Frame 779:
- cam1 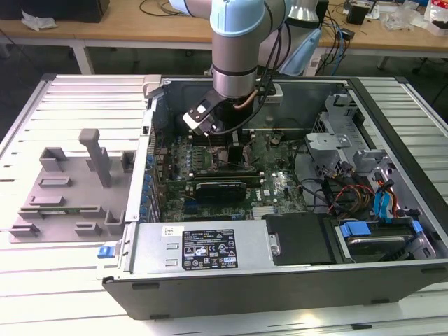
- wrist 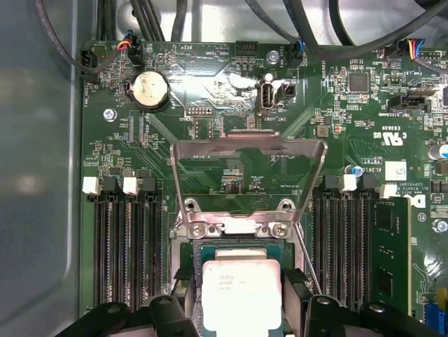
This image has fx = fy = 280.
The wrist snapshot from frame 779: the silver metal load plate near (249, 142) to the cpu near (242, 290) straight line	8.0 centimeters.
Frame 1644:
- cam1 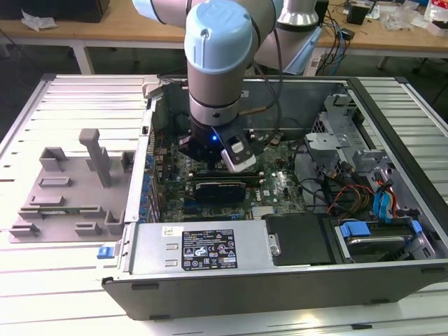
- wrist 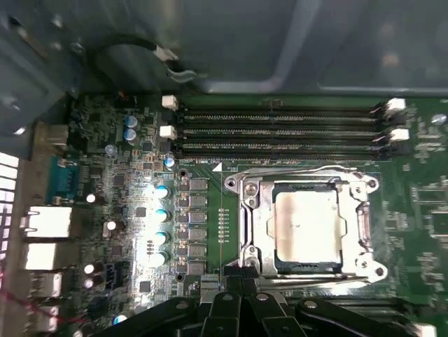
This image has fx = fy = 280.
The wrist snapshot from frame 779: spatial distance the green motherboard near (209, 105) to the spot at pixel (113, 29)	8.3 centimeters.
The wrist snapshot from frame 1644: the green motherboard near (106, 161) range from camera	18.9 centimeters.
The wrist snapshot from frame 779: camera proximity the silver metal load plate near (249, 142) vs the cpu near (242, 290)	The cpu.
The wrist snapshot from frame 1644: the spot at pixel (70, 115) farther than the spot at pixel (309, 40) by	4.7 centimeters.
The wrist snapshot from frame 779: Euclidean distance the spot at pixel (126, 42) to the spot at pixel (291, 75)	9.4 centimeters.
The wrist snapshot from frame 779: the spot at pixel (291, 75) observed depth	16.5 centimeters.
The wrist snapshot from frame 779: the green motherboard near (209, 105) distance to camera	16.3 centimeters.
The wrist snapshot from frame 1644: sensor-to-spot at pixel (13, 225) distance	14.6 centimeters.
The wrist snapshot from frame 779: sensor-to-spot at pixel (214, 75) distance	16.3 centimeters.
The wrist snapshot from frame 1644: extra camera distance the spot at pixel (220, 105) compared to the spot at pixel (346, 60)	3.6 centimeters.
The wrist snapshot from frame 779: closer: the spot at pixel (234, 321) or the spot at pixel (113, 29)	The spot at pixel (234, 321).
